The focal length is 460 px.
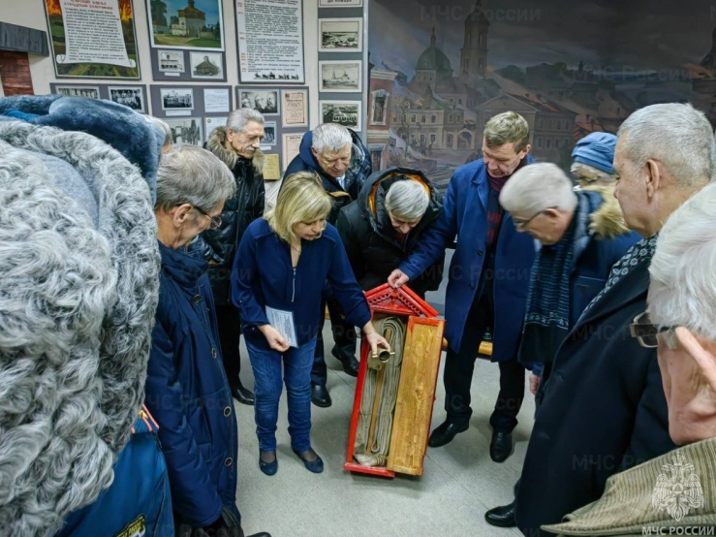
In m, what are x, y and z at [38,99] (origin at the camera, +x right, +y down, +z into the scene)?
(-0.60, -0.32, 0.88)

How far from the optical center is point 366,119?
443cm

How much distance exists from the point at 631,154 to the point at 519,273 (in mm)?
1049

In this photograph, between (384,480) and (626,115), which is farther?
(626,115)

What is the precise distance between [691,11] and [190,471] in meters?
4.28

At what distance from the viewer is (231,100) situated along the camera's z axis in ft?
13.7

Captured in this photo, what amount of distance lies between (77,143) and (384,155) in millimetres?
4006

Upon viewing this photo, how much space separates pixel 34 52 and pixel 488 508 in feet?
13.9

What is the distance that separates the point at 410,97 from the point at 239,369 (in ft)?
9.24

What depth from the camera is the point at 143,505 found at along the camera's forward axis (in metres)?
0.86

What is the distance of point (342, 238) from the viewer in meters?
3.02

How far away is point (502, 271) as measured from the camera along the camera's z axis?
248cm

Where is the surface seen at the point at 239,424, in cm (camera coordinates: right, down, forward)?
(-81, 106, 318)

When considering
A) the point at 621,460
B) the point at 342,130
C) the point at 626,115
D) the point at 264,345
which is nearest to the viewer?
the point at 621,460

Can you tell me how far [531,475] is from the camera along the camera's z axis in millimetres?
1645

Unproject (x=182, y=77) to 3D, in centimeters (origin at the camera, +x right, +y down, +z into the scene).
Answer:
(-147, -161, 391)

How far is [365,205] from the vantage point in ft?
9.24

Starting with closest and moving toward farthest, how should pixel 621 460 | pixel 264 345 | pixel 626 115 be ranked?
pixel 621 460 → pixel 264 345 → pixel 626 115

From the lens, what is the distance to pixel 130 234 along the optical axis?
608 mm

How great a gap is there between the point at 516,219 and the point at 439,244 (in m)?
0.81

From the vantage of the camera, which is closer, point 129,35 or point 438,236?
point 438,236

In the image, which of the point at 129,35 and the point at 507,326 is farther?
the point at 129,35

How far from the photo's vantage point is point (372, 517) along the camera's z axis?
8.12ft
